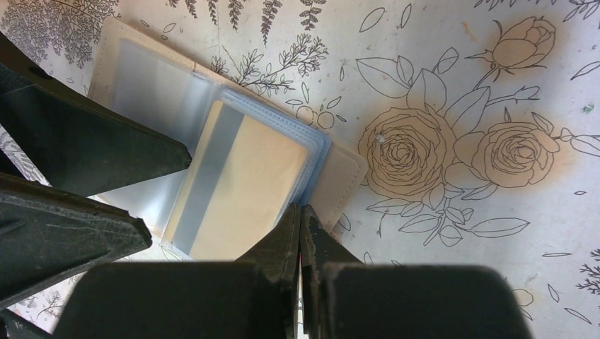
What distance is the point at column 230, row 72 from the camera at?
roughly 156 mm

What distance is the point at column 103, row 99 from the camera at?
roughly 183 mm

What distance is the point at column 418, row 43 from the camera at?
roughly 121 mm

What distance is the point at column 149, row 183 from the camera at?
roughly 179 mm

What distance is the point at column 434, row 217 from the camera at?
roughly 133 mm

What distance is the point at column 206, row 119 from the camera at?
roughly 159 mm

